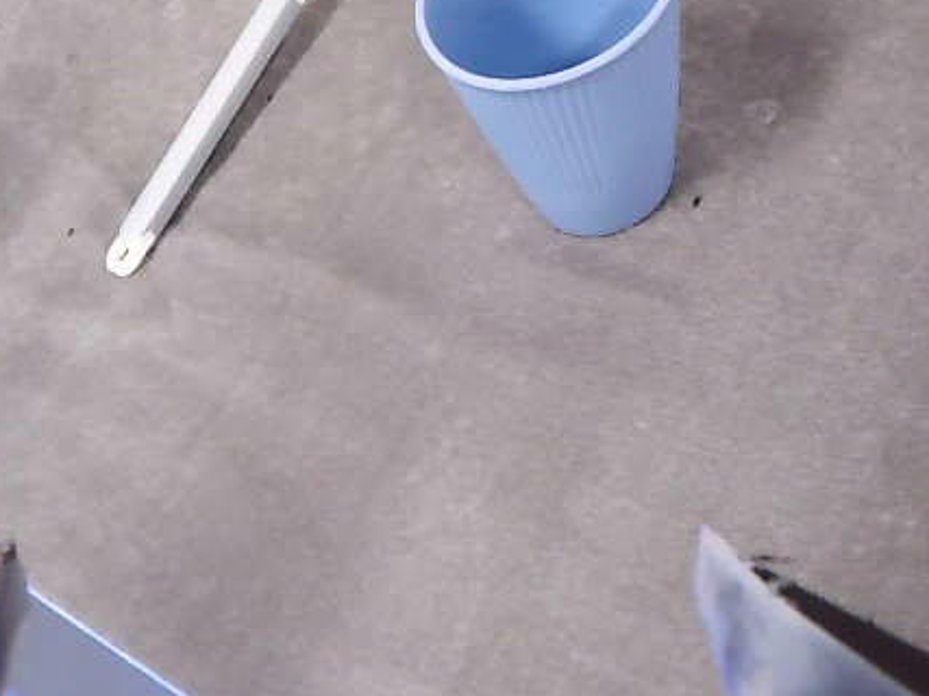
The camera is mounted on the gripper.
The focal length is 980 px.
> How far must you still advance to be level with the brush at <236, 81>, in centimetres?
38.0
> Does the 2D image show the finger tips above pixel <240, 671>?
yes
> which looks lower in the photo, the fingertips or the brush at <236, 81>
the fingertips
